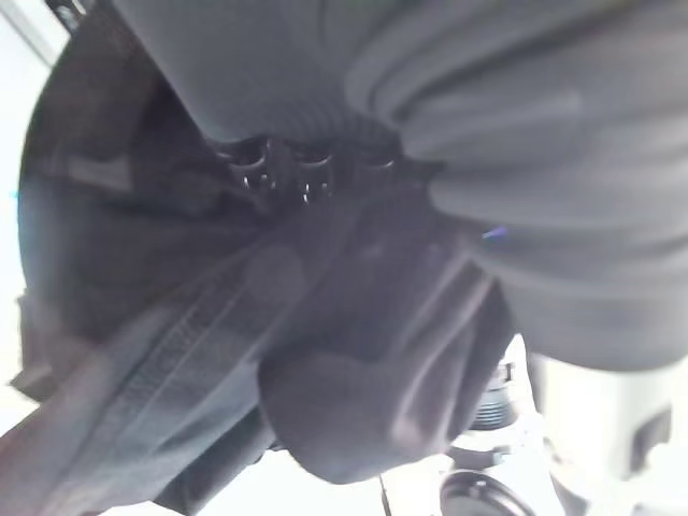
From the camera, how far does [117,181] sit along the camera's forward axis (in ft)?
0.309

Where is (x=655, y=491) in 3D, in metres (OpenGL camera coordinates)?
(0.081, -0.057, -0.088)

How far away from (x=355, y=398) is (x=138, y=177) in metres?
0.085

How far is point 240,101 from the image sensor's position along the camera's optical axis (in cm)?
6.7

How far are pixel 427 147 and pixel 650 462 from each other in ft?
0.311

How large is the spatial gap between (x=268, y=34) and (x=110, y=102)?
131 millimetres

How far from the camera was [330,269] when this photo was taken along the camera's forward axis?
0.287ft

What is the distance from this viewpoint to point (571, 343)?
0.232ft

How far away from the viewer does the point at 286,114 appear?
7.1 centimetres

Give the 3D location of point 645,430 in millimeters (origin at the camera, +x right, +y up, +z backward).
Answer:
(68, -35, -77)

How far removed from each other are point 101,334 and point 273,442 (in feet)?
0.214

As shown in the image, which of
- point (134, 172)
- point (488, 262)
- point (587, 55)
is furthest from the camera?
point (134, 172)

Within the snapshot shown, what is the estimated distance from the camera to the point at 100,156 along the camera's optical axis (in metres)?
0.092

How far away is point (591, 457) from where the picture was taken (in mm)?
88

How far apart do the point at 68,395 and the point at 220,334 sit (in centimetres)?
4.2

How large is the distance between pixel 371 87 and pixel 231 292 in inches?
2.38

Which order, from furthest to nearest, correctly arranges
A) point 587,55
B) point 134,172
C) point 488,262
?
1. point 134,172
2. point 488,262
3. point 587,55

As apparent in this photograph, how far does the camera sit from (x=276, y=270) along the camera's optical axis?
0.289 ft

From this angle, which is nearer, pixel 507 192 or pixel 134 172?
pixel 507 192

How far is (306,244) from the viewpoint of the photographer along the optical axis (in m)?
0.088

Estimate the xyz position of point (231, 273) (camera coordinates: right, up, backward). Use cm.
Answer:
(-3.2, 0.1, -9.0)

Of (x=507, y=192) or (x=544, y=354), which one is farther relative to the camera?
(x=544, y=354)
